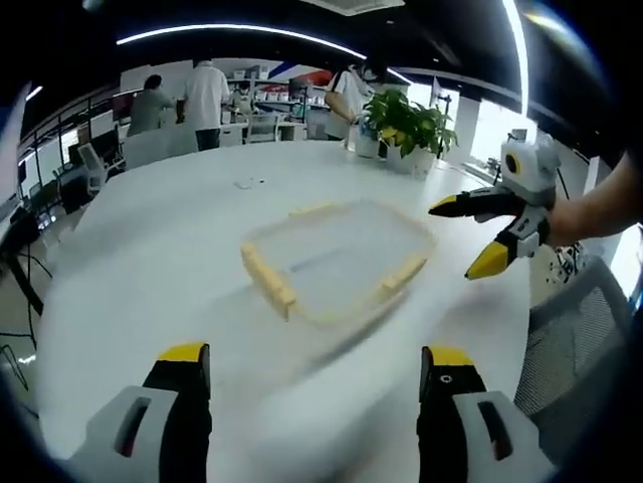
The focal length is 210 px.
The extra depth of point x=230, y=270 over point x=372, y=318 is 3.5cm.
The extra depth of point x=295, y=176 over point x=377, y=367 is 37.7cm.
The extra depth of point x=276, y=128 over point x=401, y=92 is 236.1cm.
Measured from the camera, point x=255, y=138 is 293.6cm away.
